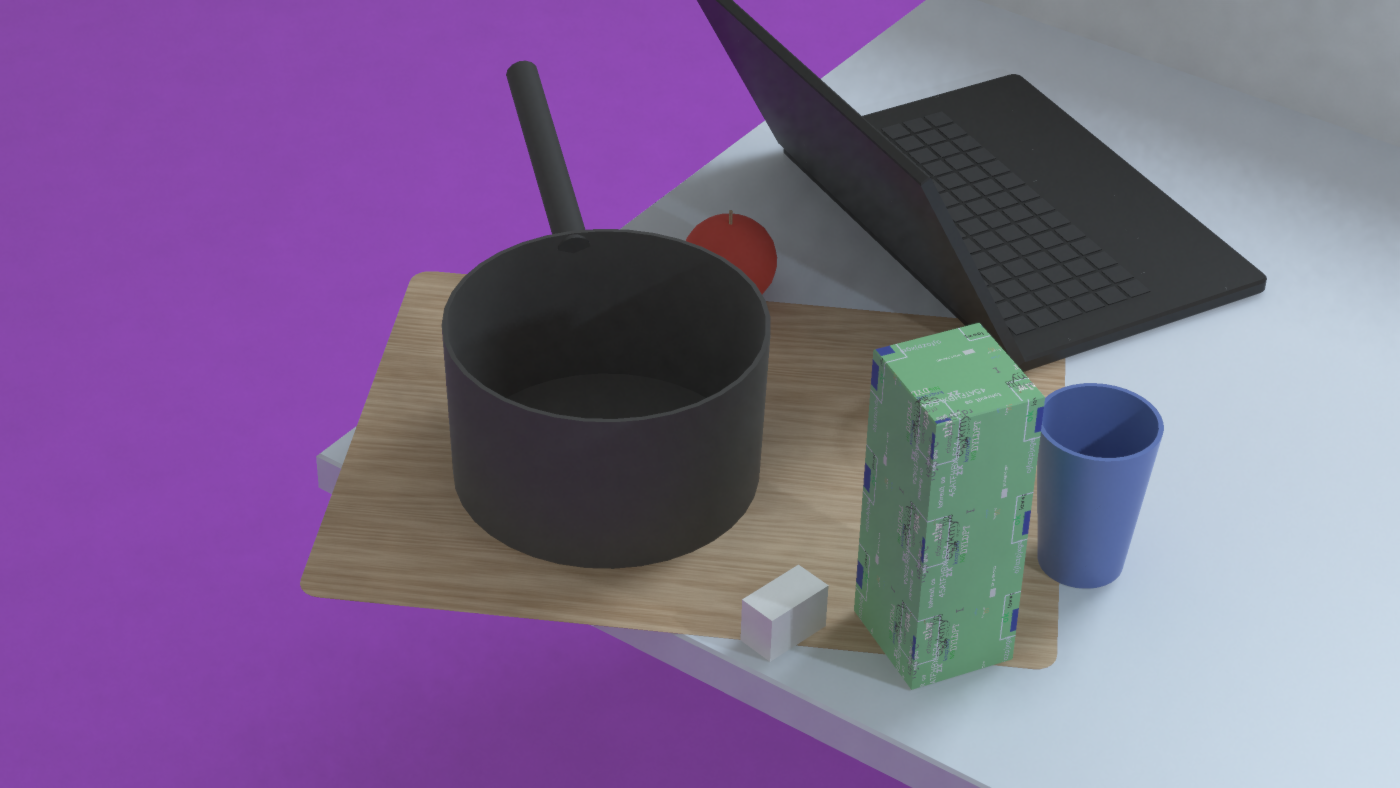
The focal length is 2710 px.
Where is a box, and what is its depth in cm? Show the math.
Position in the image: (946, 503)
Edges: (935, 682), (962, 327)
Size in the image = sqrt((962 - 935)**2 + (682 - 327)**2) = 356 px
Physical size ~ 21.1 cm
Distance from the camera = focal length * physical size / size in the image = 2710 * 21.1 / 356 = 160.6 cm
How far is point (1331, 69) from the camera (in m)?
2.04
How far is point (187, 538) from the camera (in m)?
2.66
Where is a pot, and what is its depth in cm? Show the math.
Position in the image: (602, 360)
Edges: (445, 305), (770, 331)
Size in the image = sqrt((770 - 445)**2 + (331 - 305)**2) = 326 px
Physical size ~ 20.0 cm
Distance from the camera = focal length * physical size / size in the image = 2710 * 20.0 / 326 = 166.3 cm
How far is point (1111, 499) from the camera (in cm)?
158.2
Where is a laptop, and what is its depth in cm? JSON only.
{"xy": [1008, 198], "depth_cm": 194.9}
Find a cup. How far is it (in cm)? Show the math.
Position in the image: (1089, 487)
Edges: (1082, 588), (1108, 385)
Size in the image = sqrt((1108 - 1082)**2 + (588 - 385)**2) = 205 px
Physical size ~ 12.3 cm
Distance from the camera = focal length * physical size / size in the image = 2710 * 12.3 / 205 = 162.6 cm
